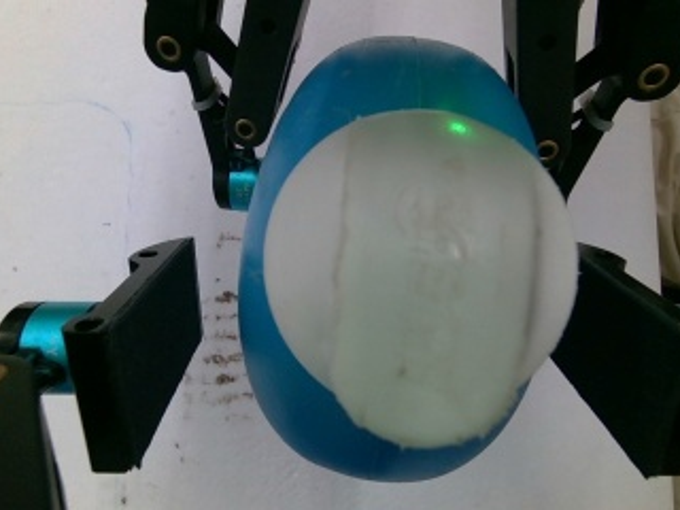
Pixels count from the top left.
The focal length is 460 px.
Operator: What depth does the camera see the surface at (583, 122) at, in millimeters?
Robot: about 112 millimeters
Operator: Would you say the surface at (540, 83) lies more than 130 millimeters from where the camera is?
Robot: no
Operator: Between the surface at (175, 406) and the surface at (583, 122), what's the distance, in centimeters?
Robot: about 23.7 centimeters
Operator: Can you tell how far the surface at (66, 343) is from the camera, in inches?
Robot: about 2.6 inches
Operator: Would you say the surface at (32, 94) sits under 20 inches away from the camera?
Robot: yes
